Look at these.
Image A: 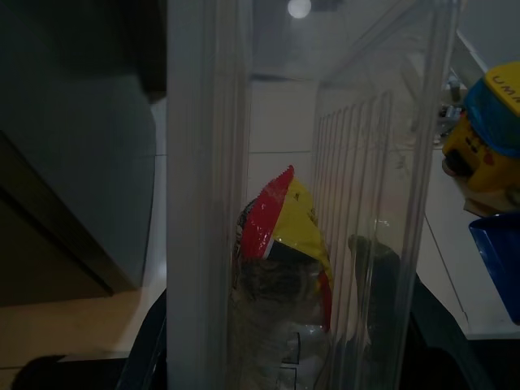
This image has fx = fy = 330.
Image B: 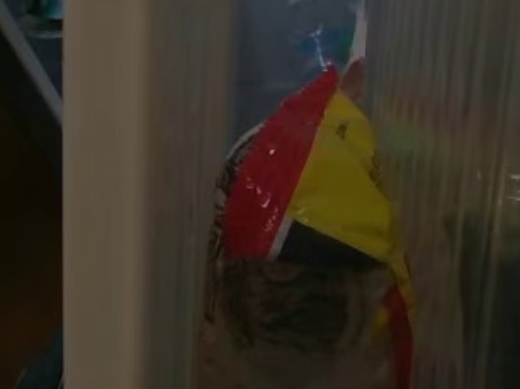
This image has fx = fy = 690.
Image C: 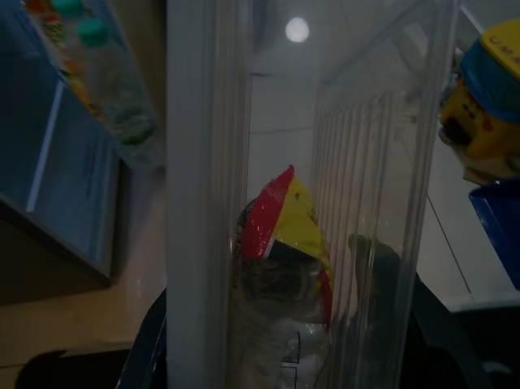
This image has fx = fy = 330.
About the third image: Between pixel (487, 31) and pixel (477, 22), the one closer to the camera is pixel (487, 31).
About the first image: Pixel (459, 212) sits 95.4 cm from the camera.
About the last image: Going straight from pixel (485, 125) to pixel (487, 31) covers 22.7 cm.
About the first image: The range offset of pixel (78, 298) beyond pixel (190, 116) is 79.5 cm.
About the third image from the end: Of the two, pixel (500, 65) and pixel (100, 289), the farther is pixel (500, 65).
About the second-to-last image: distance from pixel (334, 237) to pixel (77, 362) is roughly 3.0 cm
